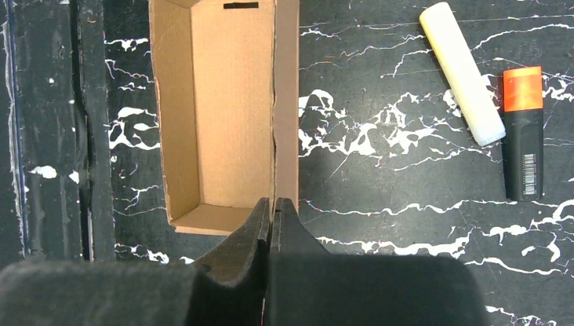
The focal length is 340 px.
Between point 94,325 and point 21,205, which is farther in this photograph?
point 21,205

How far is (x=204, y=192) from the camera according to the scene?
1.016 feet

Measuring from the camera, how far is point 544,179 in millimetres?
274

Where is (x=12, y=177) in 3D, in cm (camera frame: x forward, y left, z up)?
(34.6, 27.9, -1.4)

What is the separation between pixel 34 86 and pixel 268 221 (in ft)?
1.144

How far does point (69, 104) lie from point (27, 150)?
0.220ft

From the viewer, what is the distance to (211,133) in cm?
30.0

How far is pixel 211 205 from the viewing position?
0.308 metres

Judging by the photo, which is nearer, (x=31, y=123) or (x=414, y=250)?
(x=414, y=250)

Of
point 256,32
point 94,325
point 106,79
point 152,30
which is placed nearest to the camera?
point 94,325

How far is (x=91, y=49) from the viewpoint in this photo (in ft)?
1.084

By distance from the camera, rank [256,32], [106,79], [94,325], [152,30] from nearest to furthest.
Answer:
[94,325] → [152,30] → [256,32] → [106,79]

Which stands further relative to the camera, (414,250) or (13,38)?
(13,38)

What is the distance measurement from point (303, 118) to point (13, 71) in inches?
11.64

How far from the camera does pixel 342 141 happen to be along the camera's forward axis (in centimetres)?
29.7

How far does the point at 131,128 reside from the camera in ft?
1.069

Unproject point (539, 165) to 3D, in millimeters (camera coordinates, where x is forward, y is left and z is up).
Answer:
(263, -200, -2)

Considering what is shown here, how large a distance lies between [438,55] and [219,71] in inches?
7.12

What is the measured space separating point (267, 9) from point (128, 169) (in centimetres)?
19.7

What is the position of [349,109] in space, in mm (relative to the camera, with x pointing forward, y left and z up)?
(295, -54, 46)

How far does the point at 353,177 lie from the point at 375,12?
0.142m

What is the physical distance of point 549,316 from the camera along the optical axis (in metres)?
0.280

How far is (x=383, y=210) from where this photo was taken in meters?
0.295
